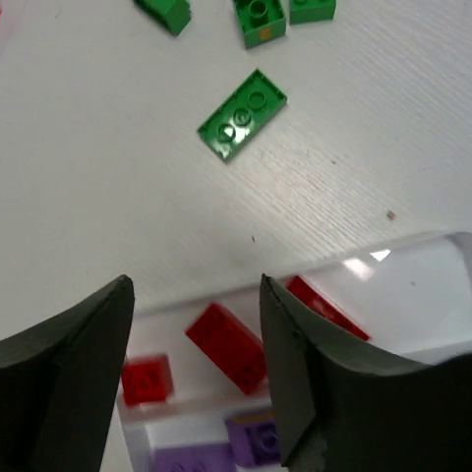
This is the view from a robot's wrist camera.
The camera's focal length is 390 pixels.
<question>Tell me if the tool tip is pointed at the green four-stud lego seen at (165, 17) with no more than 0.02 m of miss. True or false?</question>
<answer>False</answer>
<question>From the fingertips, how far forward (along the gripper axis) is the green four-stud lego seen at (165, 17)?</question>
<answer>215 mm</answer>
